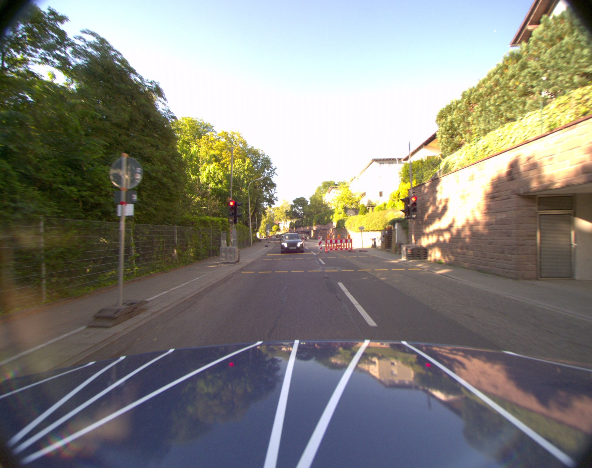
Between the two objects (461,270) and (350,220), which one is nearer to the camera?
(461,270)

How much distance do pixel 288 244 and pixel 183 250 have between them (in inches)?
306

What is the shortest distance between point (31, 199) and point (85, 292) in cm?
247

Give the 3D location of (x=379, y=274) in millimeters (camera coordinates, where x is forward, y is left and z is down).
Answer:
(8043, -3165, 1465)

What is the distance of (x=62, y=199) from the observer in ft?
16.2

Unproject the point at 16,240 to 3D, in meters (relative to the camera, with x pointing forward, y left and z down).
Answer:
(4.10, 5.55, 0.09)

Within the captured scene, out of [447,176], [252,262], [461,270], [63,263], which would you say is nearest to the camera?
[63,263]

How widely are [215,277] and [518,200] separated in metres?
10.0

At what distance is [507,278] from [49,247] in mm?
11957

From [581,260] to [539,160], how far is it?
3.24 meters

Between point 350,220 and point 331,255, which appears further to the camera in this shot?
point 350,220

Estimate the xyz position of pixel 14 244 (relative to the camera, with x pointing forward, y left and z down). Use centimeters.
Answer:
(403, 547, 15)

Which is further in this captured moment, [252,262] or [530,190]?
[252,262]

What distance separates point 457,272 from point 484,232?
5.65ft

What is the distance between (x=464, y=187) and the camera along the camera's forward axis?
7.81m

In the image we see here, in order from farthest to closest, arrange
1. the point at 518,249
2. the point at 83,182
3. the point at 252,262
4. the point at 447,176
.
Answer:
the point at 252,262, the point at 447,176, the point at 518,249, the point at 83,182

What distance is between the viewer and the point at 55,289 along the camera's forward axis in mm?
4741

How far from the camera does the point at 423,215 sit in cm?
1042

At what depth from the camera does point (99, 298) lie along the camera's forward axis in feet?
17.8

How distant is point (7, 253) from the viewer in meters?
3.93

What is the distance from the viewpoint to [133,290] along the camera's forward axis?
243 inches

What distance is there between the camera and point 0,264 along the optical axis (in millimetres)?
3704

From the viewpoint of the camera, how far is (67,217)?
5158 millimetres
